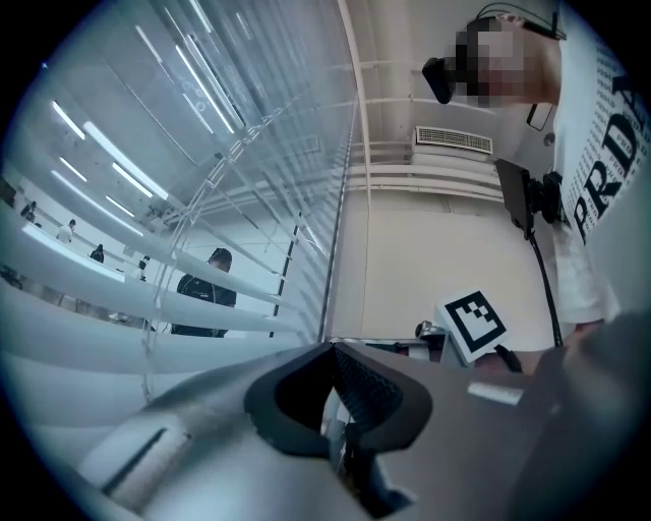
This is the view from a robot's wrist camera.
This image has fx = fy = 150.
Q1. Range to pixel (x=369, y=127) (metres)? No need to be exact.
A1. around 1.48 metres

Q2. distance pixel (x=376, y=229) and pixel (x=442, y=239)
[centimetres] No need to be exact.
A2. around 78 centimetres

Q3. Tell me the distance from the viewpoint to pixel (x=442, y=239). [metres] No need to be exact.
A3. around 1.49 metres

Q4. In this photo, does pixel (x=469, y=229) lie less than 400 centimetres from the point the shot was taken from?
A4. yes

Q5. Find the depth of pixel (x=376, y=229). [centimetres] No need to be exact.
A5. around 166 centimetres

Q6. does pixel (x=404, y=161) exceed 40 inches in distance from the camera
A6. yes

